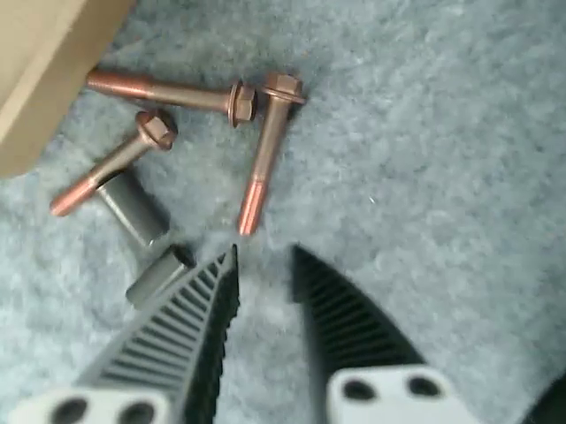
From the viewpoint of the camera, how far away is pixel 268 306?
193mm

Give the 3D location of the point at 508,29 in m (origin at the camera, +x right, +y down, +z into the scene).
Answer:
(0.087, -0.068, 0.150)

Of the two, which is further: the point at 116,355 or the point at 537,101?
the point at 537,101

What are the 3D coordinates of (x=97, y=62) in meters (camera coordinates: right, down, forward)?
(-0.073, -0.062, 0.167)

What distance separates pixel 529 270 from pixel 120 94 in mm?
197

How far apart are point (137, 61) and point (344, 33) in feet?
0.28

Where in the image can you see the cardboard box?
(40, 79)

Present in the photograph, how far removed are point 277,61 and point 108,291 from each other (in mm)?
134

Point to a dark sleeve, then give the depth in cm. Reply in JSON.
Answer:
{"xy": [133, 209], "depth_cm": 17.6}

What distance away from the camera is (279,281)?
188mm

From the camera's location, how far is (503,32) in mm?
151

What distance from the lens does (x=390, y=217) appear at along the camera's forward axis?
0.18 metres

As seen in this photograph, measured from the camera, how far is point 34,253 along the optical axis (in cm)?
19.4

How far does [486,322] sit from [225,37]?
178 millimetres

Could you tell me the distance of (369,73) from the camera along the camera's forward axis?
0.522ft

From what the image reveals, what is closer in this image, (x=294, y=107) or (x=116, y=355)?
(x=116, y=355)

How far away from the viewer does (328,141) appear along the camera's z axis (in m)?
0.17

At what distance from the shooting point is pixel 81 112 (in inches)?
6.89
